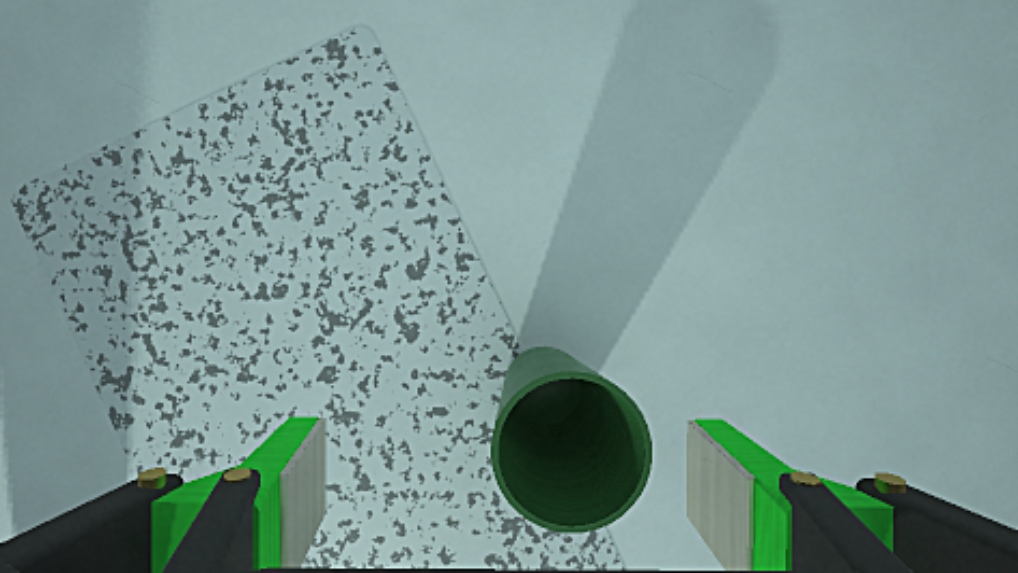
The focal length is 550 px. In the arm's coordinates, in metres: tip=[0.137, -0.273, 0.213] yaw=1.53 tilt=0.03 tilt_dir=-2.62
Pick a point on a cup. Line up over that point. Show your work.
Cup: pixel (567, 444)
Going straight down, the gripper lands at: (487, 320)
Offset right in the picture ≈ 0.043 m
Offset up in the picture ≈ -0.061 m
Picture right, in the arm's axes = (cos(yaw), sin(yaw)) = (cos(1.53), sin(1.53)) = (0.041, 0.999)
Picture up, in the arm's axes = (-sin(yaw), cos(yaw)) = (-0.999, 0.041)
Move = offset right × picture right + offset up × picture up = 0.043 × (0.041, 0.999) + (-0.061) × (-0.999, 0.041) = (0.063, 0.040) m
Target = tip + move = (0.137, -0.273) + (0.063, 0.040) = (0.200, -0.233) m
Length of the move = √(0.063² + 0.040²) = 0.075 m
Lined up before the move (within 0.02 m)? 0.075 ≥ 0.02, so no
